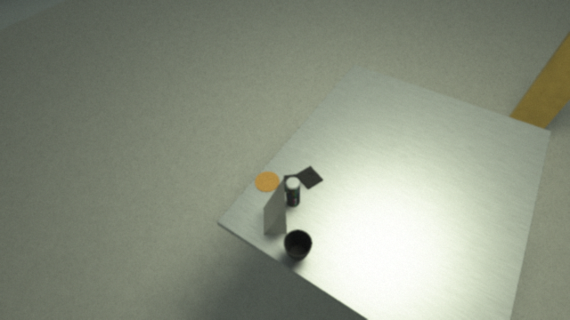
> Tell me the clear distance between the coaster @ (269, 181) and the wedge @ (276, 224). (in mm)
70 millimeters.
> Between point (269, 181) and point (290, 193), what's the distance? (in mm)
178 millimeters.
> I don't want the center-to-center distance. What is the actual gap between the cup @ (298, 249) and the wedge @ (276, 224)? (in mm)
36 millimeters.
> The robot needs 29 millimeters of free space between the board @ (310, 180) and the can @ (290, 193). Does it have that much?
Yes.
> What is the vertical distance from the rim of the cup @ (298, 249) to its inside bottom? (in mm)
84 millimeters.
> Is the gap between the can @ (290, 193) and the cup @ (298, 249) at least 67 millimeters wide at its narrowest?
Yes.
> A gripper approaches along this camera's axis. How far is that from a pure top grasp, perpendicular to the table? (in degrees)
38 degrees.
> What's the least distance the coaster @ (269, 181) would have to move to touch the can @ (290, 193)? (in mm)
66 millimeters.
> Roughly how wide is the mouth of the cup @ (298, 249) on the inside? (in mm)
89 millimeters.
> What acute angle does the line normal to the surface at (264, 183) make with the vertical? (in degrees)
0 degrees.
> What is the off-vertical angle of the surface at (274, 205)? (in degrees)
24 degrees.
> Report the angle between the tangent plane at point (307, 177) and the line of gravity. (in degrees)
87 degrees.
